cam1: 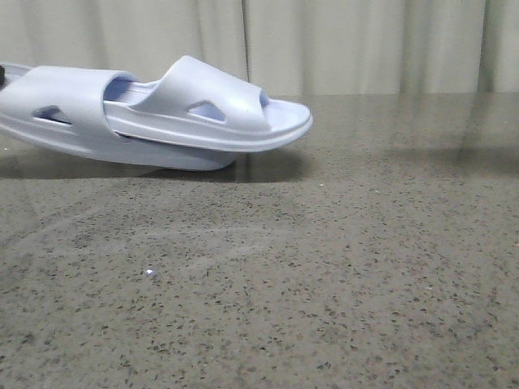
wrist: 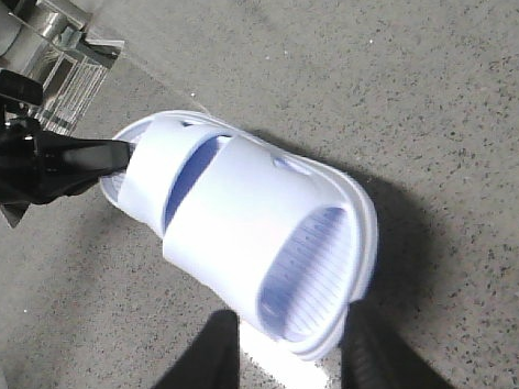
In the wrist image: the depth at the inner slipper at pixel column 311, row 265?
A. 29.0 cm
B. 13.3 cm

A.

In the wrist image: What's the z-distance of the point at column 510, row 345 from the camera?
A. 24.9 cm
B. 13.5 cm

A.

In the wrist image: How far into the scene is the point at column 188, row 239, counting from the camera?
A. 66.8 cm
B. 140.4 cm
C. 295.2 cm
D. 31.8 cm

D.

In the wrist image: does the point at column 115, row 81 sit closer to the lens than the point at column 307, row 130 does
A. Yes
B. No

B.

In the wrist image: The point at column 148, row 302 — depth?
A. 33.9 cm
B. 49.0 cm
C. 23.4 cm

B.

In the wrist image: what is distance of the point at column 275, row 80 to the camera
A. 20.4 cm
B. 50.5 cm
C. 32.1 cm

B.

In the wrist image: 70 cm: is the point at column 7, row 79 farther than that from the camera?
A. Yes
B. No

B.

